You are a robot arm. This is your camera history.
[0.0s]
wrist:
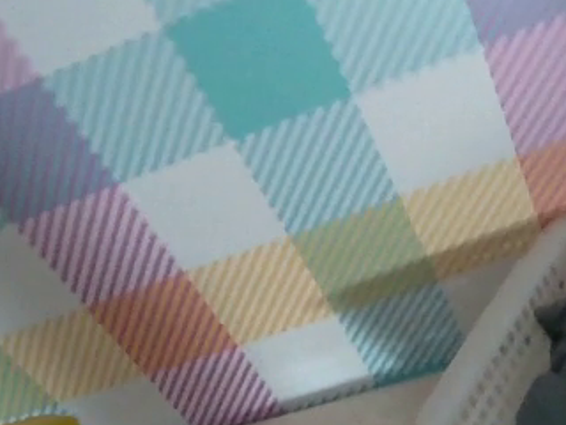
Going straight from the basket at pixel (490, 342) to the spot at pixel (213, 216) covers twenty-two centimetres.
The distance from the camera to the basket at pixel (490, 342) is forty-three centimetres.
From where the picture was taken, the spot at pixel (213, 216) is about fifty-two centimetres away.
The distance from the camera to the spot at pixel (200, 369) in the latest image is sixty-one centimetres.
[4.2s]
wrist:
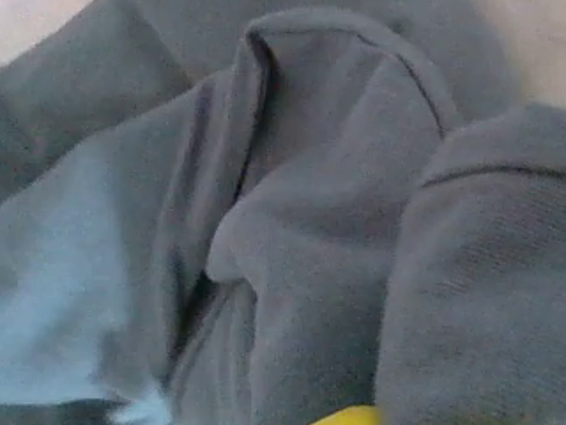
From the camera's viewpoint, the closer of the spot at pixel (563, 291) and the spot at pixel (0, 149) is the spot at pixel (563, 291).
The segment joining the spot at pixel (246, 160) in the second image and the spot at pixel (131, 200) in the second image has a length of four centimetres.
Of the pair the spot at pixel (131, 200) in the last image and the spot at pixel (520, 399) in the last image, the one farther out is the spot at pixel (131, 200) in the last image.
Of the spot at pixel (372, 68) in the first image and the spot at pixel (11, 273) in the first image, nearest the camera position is the spot at pixel (372, 68) in the first image.
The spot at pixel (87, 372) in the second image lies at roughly twenty-seven centimetres from the camera.
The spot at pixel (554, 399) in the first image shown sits forty-one centimetres from the camera.
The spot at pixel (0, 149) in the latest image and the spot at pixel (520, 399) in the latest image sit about twenty-six centimetres from each other.
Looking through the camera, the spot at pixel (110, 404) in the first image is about sixty-five centimetres away.
